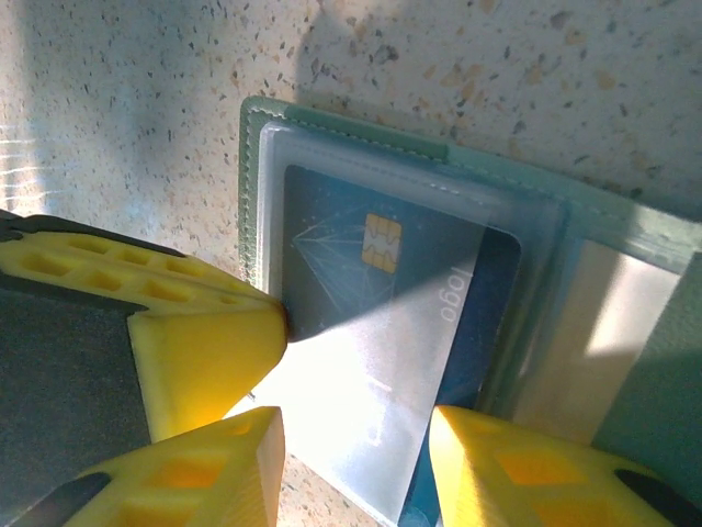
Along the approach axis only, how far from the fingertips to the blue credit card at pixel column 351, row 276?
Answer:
~20 millimeters.
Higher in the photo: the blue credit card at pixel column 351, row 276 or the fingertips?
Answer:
The blue credit card at pixel column 351, row 276.
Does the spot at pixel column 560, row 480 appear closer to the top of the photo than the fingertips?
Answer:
No.
